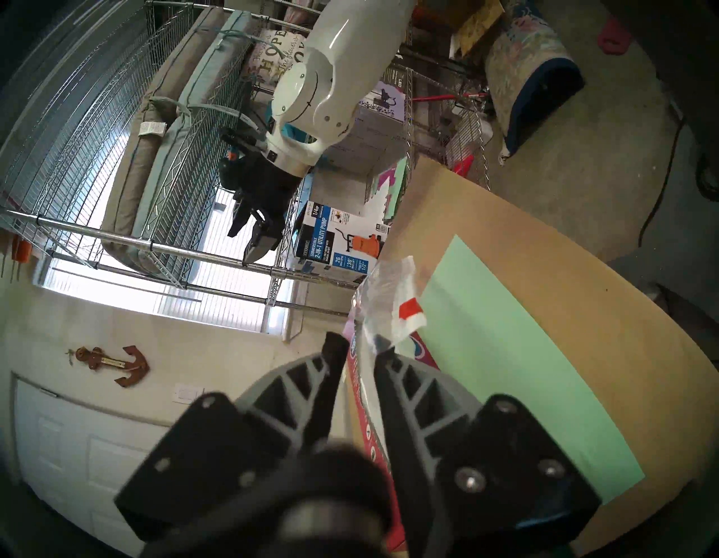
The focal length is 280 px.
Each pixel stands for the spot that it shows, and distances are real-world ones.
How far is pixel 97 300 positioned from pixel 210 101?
37.18 inches

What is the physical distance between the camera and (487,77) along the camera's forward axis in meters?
1.372

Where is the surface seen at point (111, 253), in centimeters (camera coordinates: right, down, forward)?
(-75.7, -7.9, 72.0)

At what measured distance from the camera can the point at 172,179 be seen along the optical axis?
0.734m

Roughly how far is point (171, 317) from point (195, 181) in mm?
563

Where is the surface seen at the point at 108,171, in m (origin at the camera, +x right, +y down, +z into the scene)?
(-1.165, -0.501, 1.046)

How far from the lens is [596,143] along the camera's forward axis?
2.755 ft

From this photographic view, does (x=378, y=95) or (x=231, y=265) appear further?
(x=378, y=95)

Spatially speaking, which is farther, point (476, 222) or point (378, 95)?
point (378, 95)

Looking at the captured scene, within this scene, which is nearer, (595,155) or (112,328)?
(595,155)

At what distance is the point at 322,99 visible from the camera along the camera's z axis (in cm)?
32.0

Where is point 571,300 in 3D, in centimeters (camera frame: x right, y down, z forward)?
(14.5, 1.4, 16.9)

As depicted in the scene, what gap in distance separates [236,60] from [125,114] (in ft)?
2.271

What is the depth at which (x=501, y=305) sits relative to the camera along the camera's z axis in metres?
0.231

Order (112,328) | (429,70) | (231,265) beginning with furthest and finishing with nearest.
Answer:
(429,70), (112,328), (231,265)

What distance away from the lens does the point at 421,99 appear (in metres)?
1.535

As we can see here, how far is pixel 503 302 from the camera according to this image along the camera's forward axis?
0.230m

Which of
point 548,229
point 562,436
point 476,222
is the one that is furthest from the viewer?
point 476,222

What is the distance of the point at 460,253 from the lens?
0.307m

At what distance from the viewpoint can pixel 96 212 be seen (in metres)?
0.972

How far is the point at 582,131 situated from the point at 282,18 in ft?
5.207

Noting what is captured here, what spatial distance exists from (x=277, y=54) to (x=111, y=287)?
1269 millimetres

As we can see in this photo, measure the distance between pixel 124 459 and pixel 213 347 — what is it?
59.9 cm
